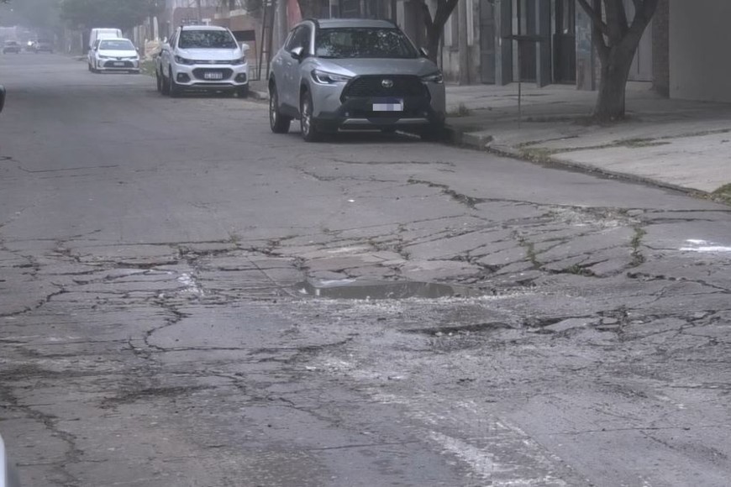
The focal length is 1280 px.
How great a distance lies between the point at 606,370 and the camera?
6.63 m

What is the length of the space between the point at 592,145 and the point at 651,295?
844 centimetres

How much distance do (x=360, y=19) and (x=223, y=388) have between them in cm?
1422

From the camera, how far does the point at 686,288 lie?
838 cm

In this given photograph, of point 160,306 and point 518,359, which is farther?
point 160,306

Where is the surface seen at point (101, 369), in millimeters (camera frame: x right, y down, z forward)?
(-1400, 666, 6809)

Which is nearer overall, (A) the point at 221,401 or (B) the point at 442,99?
(A) the point at 221,401

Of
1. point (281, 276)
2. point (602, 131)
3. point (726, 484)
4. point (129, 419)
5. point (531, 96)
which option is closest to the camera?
point (726, 484)

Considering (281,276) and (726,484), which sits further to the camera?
(281,276)

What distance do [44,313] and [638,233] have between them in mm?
4742

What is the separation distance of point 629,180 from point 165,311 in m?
6.97

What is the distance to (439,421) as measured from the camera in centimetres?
575

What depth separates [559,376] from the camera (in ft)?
21.4

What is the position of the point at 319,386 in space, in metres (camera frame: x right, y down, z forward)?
(-0.23, 0.71, 6.38)

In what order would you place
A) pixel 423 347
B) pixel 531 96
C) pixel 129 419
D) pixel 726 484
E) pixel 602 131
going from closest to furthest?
pixel 726 484
pixel 129 419
pixel 423 347
pixel 602 131
pixel 531 96

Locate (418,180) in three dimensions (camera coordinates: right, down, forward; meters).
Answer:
(0.57, -0.69, 13.90)

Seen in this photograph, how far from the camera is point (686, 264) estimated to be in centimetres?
904

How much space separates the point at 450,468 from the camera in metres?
5.11

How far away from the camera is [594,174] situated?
14.5 metres

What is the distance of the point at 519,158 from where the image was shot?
16.4 meters

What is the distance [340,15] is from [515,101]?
63.3ft

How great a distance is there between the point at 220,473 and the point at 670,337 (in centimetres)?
318

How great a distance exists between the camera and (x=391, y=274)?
9383 mm
